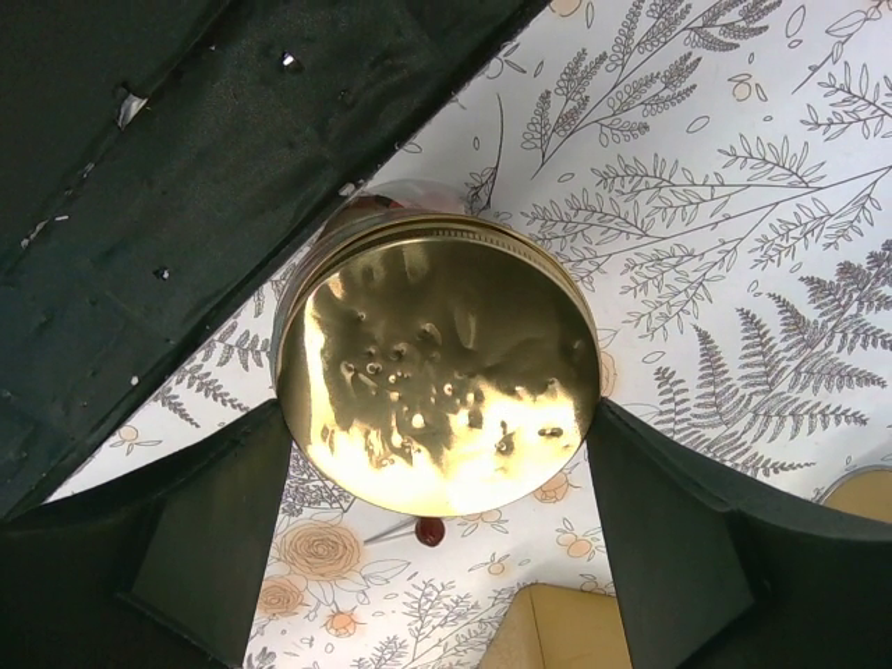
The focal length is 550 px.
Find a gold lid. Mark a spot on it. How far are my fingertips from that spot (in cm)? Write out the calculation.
Where the fingertips would meet: at (441, 411), depth ≈ 14.9 cm
Gold lid: at (438, 379), depth ≈ 13.4 cm
Ahead = object depth − fingertip depth = 13.4 − 14.9 = -1.5 cm
Right of the fingertips ≈ -0.1 cm
Down from the fingertips ≈ -1.0 cm
Total distance = √(ahead² + right² + down²) = √((-1.5)² + (-0.1)² + (-1.0)²) = 1.8 cm
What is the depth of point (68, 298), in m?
0.205
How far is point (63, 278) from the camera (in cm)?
20.2
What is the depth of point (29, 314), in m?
0.207
